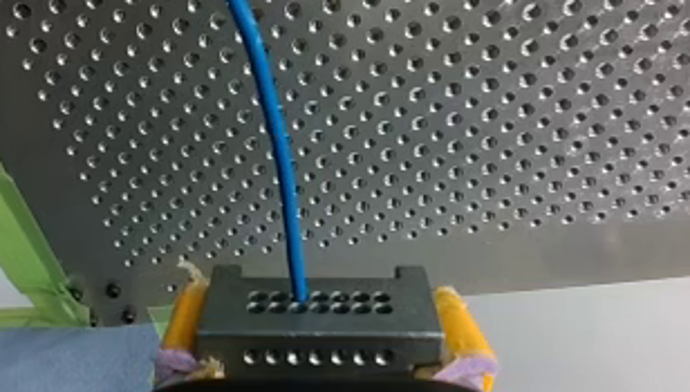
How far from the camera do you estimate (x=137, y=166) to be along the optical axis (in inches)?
16.33

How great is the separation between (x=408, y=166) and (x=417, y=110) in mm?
42

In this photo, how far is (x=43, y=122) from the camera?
39.2 cm

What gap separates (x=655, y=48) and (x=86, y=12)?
0.300 metres

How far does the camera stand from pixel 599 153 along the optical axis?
41.4 cm

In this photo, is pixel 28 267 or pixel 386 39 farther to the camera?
pixel 28 267

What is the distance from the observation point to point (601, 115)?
396 mm

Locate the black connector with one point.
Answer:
[316, 323]

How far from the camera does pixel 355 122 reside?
395mm

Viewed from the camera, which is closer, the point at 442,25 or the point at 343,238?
the point at 442,25

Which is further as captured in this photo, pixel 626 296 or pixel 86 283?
pixel 626 296

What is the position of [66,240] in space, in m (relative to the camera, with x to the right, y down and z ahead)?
(-0.192, 0.031, 0.456)

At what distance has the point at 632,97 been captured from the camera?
39.2 centimetres

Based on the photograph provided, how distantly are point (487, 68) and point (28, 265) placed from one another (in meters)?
0.341

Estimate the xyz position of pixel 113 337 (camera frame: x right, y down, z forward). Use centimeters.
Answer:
(-20.8, 12.7, 59.5)

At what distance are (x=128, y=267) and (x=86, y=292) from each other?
46mm

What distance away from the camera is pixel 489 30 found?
36.0cm

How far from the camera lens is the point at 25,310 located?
515 mm
